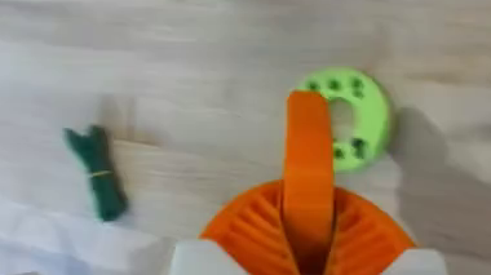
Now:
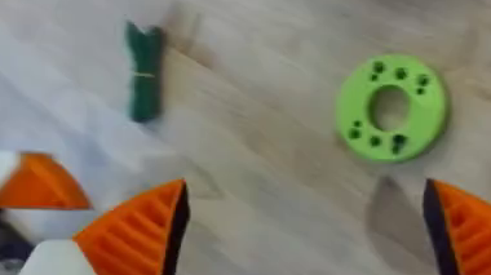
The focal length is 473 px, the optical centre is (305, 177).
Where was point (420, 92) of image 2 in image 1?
[358, 94]
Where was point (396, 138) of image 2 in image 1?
[354, 144]
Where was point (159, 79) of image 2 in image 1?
[115, 172]
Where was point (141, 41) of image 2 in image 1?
[84, 144]
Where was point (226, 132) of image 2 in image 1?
[195, 198]
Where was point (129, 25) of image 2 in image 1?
[68, 132]
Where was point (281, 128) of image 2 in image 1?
[244, 175]
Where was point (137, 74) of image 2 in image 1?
[92, 175]
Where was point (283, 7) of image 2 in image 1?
[207, 66]
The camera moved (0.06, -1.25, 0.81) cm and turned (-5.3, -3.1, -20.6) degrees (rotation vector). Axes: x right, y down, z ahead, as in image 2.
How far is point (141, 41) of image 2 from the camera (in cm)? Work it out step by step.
In image 1: (84, 144)
Lens distortion: small
Corrected for the turn = (84, 144) rotated by (5.3, 3.1, 20.6) degrees = (143, 31)
Shift in y = 31 − 41 = -10 px
Pixels from centre = 31 − 177 = -146 px
Depth = (focal length × move down − pixels from centre × move ahead) ÷ shift = (473 × (-1.25) − (-146) × 0.81) ÷ (-10) = (-591.25 − (-118.26)) ÷ (-10) = -472.99 ÷ (-10) = 47.3 cm
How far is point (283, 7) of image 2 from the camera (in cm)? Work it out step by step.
In image 1: (207, 66)
Lens distortion: small
Corrected for the turn = (207, 66) rotated by (5.3, 3.1, 20.6) degrees = (284, -3)
Shift in y = -3 − 7 = -10 px
Pixels from centre = -3 − 177 = -180 px
Depth = (focal length × move down − pixels from centre × move ahead) ÷ shift = (473 × (-1.25) − (-180) × 0.81) ÷ (-10) = (-591.25 − (-145.8)) ÷ (-10) = -445.45 ÷ (-10) = 44.5 cm
